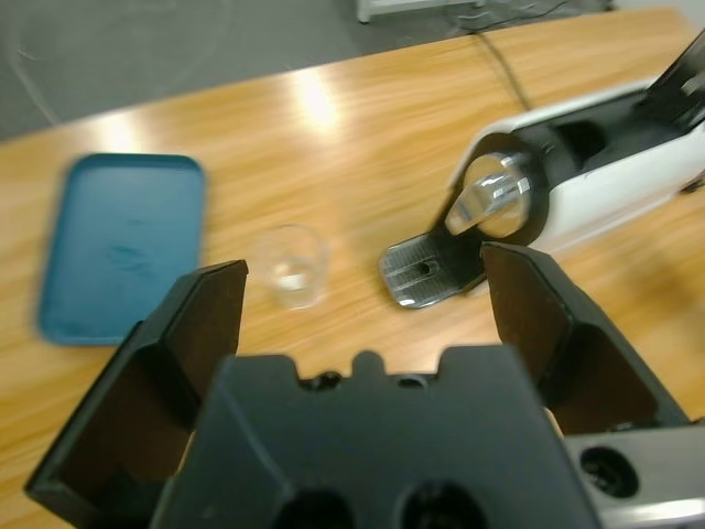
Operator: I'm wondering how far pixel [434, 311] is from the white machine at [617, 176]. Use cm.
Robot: 22 cm.
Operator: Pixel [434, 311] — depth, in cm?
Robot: 40 cm.
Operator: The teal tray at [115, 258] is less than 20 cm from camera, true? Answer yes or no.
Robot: No.
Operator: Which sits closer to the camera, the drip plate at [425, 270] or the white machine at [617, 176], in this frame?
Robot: The white machine.
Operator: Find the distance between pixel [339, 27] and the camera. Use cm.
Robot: 156 cm.
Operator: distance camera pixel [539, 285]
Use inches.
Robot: 3 in.
